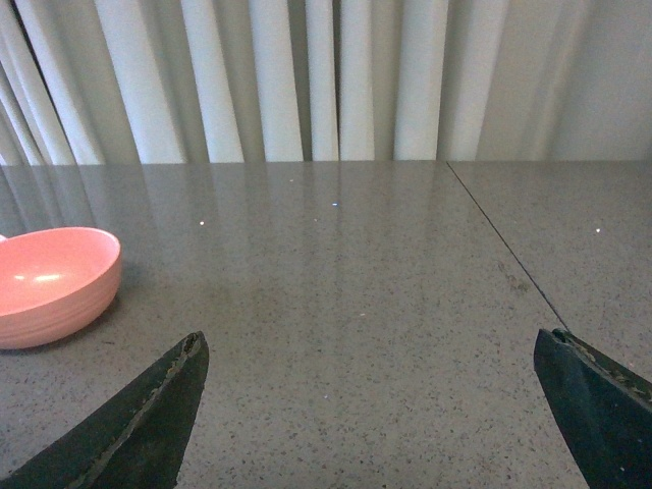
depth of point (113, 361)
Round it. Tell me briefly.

The distance between the lens and point (113, 361) is 32 cm.

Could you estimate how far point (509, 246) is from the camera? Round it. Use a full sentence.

Relative to the camera, point (509, 246) sits at a depth of 46 cm.

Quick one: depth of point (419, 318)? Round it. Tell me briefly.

The camera's distance to point (419, 318) comes out to 36 cm.

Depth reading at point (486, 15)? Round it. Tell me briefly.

The z-distance from the camera to point (486, 15) is 61 cm.

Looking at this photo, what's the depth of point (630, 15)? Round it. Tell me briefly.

Point (630, 15) lies at roughly 62 cm from the camera.

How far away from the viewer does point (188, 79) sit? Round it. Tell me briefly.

Measured from the camera, point (188, 79) is 67 cm away.

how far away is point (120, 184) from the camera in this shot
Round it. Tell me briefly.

Point (120, 184) sits 65 cm from the camera.

